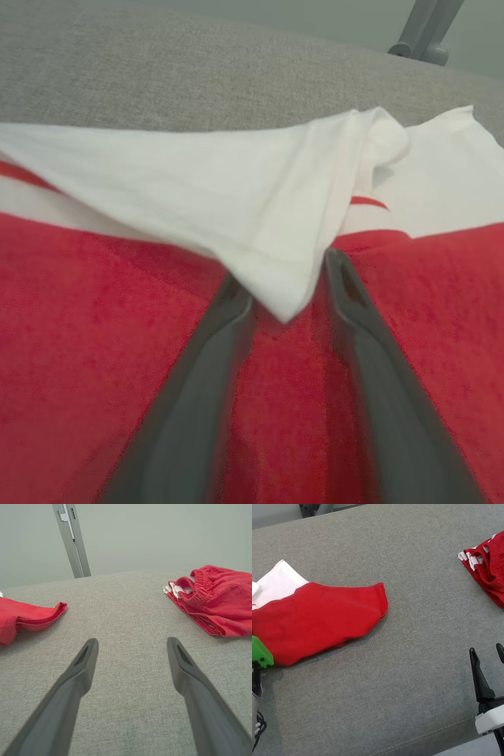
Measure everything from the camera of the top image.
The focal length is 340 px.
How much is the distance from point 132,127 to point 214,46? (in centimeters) I get 9 centimeters.
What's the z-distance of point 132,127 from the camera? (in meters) 0.15 meters or so.
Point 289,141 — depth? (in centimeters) I'd say 14 centimeters.
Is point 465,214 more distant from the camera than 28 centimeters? no
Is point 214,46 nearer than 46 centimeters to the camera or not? yes
